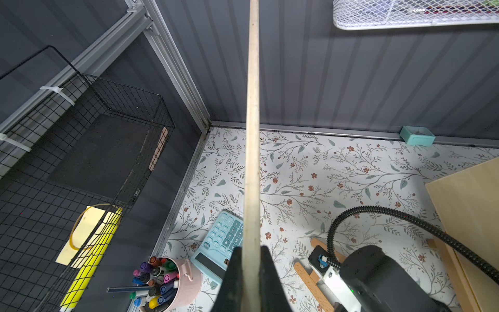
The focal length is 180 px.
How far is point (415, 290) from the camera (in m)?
0.17
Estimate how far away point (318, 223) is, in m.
0.46
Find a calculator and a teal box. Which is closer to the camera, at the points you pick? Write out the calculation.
Calculator: at (210, 258), depth: about 43.9 cm
Teal box: at (416, 135), depth: about 49.2 cm
Comparison: 43.9 < 49.2
Closer: calculator
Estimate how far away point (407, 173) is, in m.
0.48
